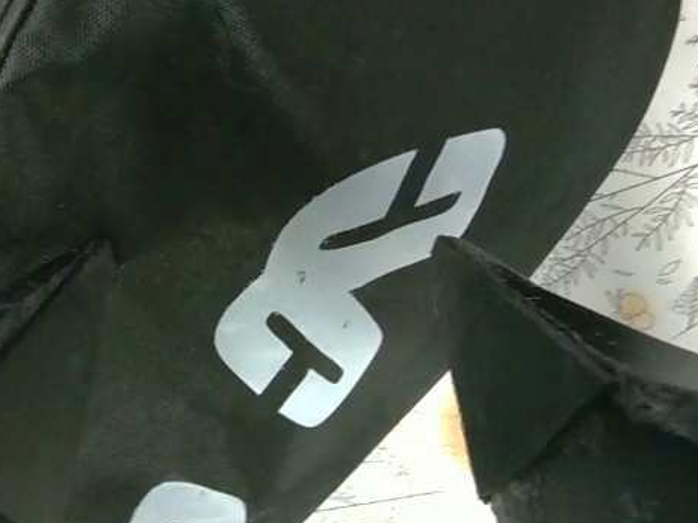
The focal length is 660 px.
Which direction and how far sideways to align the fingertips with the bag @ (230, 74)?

left 0.8 cm

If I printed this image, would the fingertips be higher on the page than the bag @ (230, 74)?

no

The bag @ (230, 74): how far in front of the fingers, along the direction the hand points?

1.7 cm

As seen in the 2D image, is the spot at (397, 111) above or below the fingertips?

above

